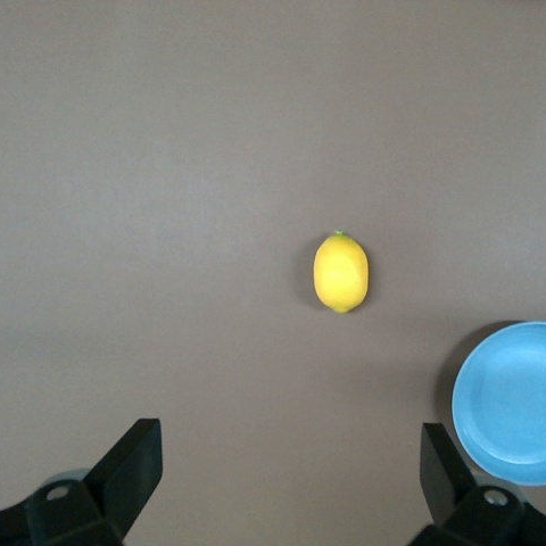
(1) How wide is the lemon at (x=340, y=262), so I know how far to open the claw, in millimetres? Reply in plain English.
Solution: Side to side, the width of the lemon at (x=340, y=262) is about 59mm.
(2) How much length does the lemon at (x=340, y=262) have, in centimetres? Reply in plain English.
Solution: The true length of the lemon at (x=340, y=262), not its pixel size, is 9.0cm.
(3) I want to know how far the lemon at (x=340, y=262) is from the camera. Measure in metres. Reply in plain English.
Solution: From where the picture was taken, the lemon at (x=340, y=262) is about 0.480m away.
